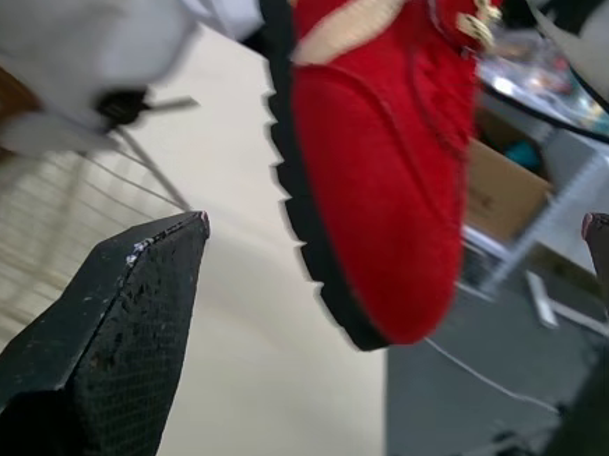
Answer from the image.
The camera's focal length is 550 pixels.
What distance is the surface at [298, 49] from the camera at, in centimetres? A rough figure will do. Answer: Looks like 15 cm.
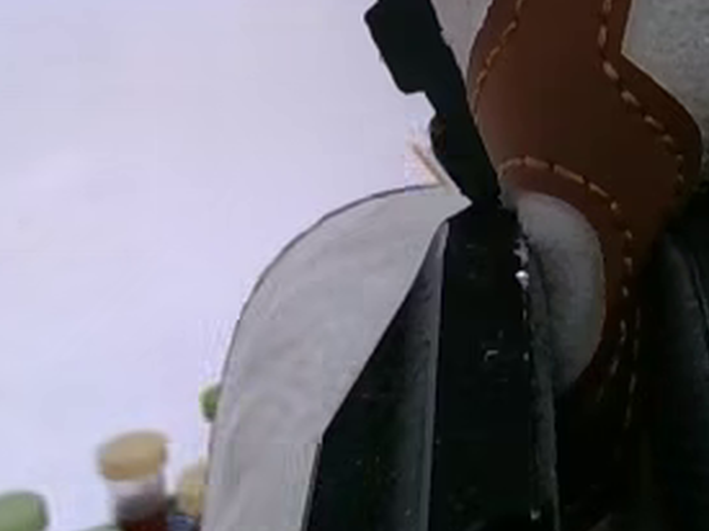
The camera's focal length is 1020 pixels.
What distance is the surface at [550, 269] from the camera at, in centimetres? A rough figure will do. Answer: Looks like 8 cm.
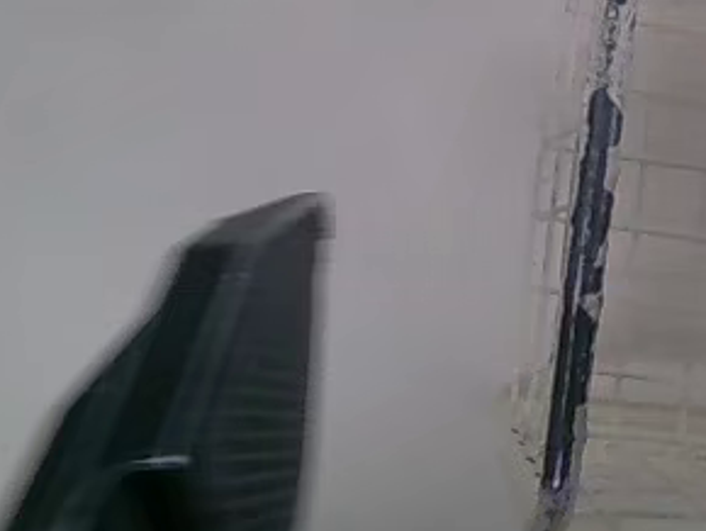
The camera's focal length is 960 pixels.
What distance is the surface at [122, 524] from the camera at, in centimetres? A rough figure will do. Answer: Looks like 7 cm.
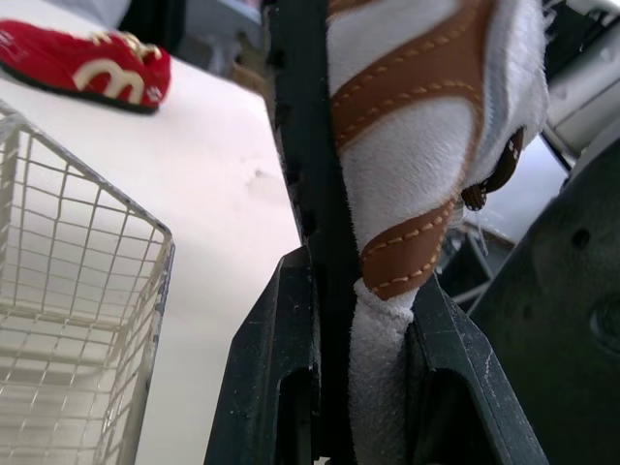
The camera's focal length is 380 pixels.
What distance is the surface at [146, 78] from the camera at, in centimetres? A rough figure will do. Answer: Looks like 42 cm.
